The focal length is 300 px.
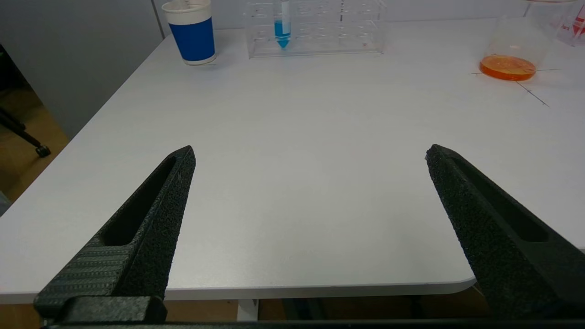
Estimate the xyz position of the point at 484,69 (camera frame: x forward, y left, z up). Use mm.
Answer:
(432, -288, 138)

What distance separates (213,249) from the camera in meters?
0.242

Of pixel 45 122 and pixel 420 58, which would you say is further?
pixel 45 122

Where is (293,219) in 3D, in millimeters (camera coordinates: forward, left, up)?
(259, -3, -50)

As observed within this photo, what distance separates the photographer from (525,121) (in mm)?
342

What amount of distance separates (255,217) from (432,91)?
0.306m

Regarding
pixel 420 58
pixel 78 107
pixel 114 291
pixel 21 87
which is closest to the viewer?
pixel 114 291

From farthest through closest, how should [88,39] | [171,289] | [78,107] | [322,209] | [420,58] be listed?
[78,107]
[88,39]
[420,58]
[322,209]
[171,289]

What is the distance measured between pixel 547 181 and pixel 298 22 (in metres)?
0.468

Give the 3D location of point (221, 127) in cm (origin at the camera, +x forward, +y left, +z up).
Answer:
(37.0, 8.5, 4.3)

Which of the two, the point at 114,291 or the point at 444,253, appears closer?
the point at 114,291

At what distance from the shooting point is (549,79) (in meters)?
0.408

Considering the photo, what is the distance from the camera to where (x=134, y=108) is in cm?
41.9

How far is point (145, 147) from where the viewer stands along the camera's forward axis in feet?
1.145

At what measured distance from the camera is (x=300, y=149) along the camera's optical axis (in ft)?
1.077

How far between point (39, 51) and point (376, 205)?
93.8 cm

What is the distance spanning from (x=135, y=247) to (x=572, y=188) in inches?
13.94

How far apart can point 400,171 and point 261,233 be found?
15.1 cm

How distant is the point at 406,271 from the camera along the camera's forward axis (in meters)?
0.218

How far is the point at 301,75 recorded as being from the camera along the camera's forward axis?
18.14 inches

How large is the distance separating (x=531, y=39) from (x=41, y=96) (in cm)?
115.6

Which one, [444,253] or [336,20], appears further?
[336,20]

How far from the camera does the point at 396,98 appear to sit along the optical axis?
39.7cm
